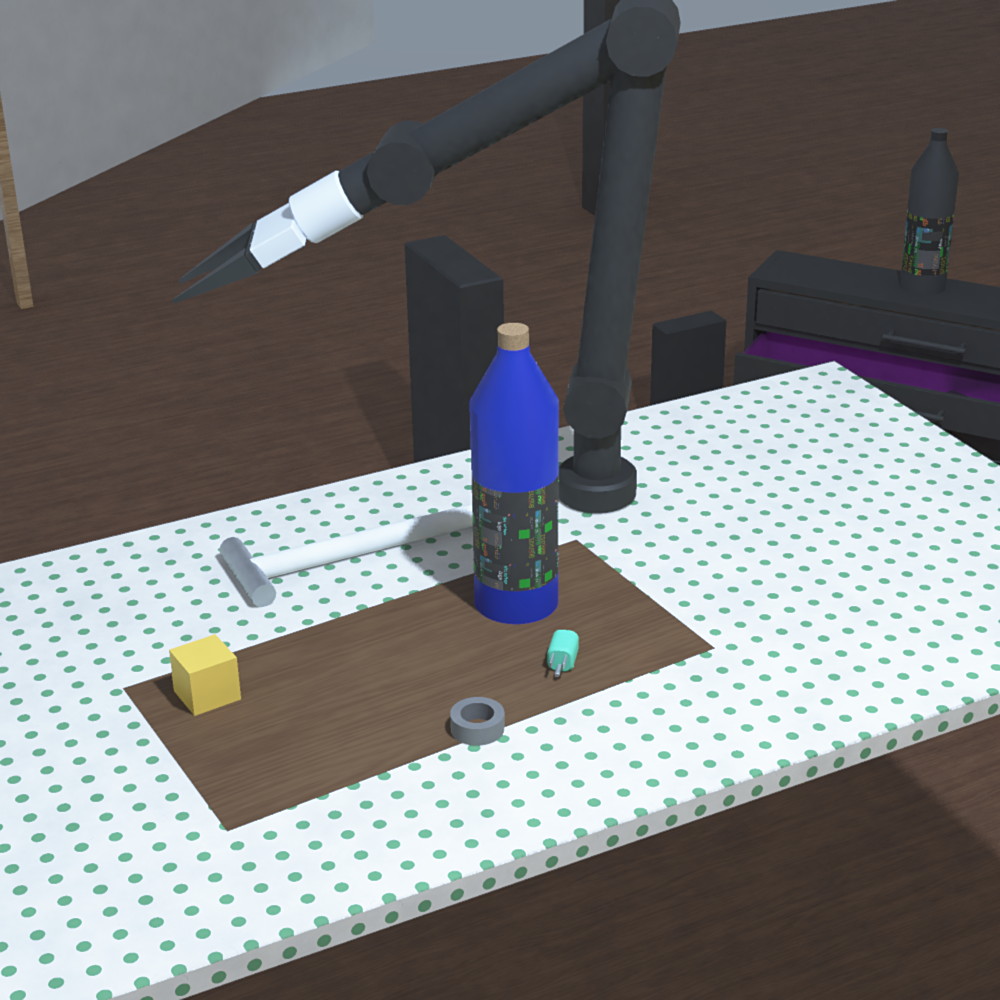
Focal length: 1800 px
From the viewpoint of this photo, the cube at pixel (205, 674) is 6 feet away.
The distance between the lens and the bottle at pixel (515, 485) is 6 feet.
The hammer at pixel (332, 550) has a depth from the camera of 6 feet.
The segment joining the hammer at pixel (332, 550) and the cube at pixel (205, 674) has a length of 1 foot.
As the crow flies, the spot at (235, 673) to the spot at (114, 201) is 13 feet.
